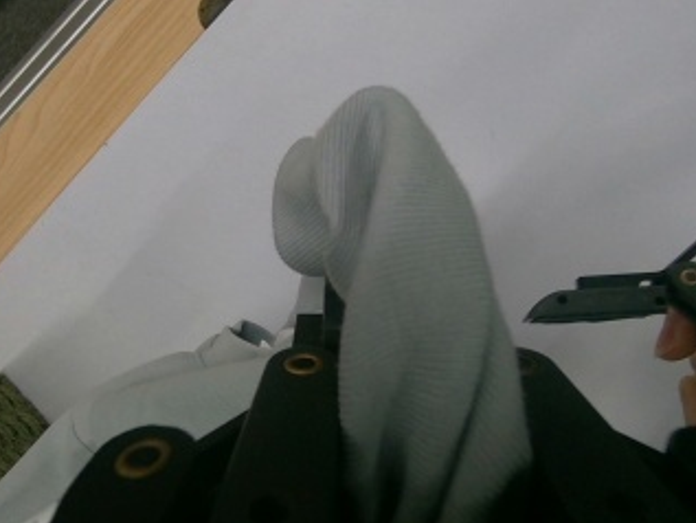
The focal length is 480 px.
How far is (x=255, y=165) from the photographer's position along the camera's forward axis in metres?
0.342

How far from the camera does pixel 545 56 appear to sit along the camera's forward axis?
0.332 meters

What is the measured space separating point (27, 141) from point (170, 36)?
0.477 feet

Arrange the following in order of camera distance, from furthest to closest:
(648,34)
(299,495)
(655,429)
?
(648,34)
(655,429)
(299,495)

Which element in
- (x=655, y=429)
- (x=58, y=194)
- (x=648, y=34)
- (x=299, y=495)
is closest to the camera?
(x=299, y=495)

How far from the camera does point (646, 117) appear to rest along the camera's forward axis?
323mm

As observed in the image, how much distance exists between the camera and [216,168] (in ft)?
1.128

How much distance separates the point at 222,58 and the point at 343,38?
0.297 ft

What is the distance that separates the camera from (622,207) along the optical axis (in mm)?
318

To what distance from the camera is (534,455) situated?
63 mm

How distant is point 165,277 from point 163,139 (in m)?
0.103

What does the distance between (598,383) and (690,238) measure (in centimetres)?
11.1

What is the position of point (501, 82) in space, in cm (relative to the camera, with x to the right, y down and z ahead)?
(10.6, -12.4, 33.3)

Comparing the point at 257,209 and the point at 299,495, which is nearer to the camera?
the point at 299,495

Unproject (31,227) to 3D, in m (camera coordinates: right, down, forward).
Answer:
(-0.239, -0.026, 0.350)

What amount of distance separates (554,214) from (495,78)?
0.103 m

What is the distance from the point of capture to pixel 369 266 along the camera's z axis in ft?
0.231

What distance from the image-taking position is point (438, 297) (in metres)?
0.068

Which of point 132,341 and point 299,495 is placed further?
point 132,341

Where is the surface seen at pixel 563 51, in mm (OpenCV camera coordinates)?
(148, -144, 331)

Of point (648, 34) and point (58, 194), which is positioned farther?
point (58, 194)

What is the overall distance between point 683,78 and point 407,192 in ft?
1.149

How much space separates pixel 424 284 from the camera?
0.223ft
